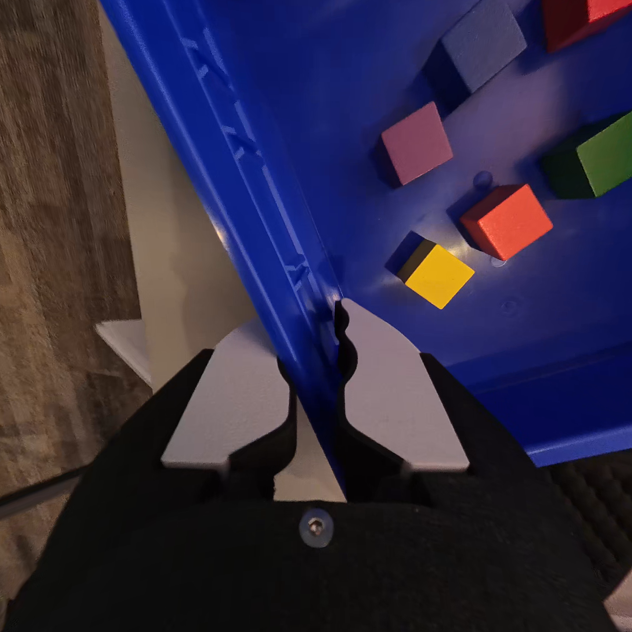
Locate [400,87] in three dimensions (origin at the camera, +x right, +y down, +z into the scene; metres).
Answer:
(0.041, -0.109, 0.143)

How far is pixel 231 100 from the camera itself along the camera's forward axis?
109 millimetres

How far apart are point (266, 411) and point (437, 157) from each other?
0.419 ft

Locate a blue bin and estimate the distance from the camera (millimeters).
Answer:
[212, 128], 88 millimeters

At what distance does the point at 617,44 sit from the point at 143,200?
24.5cm

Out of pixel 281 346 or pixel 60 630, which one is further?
pixel 281 346

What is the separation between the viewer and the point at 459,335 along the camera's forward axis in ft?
0.60

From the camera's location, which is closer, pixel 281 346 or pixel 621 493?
pixel 281 346

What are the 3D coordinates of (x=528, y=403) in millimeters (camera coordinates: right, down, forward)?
(129, 53, 176)

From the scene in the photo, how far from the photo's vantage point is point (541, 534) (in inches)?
2.02

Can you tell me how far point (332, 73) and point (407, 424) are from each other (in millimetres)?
160

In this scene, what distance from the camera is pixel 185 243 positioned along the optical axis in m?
0.18

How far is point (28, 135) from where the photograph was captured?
33.93 inches

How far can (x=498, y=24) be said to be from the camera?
113mm

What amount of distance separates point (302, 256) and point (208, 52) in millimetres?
76

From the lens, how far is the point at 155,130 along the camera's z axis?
6.51 inches

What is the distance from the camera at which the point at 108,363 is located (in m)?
1.10

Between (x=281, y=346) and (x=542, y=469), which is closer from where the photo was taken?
(x=281, y=346)
